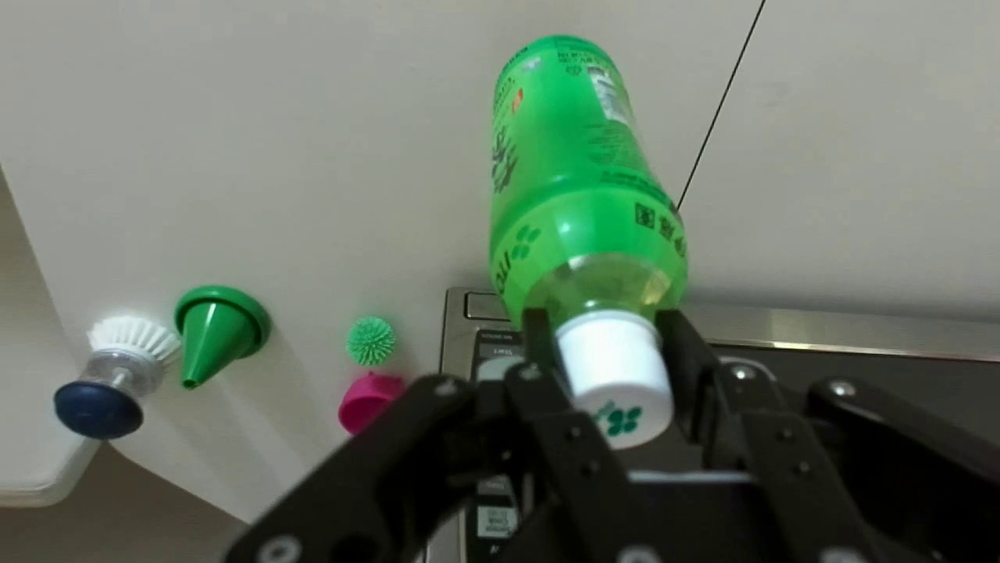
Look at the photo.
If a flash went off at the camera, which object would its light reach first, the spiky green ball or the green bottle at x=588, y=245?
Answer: The green bottle.
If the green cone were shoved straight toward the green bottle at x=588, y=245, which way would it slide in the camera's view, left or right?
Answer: Right.
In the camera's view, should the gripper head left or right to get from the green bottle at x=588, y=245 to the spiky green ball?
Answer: Left.
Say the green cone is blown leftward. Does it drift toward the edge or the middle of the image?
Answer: The edge.
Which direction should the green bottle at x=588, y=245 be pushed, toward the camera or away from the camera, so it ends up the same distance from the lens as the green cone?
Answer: Away from the camera.
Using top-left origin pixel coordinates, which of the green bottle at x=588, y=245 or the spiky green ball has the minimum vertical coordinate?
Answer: The green bottle.
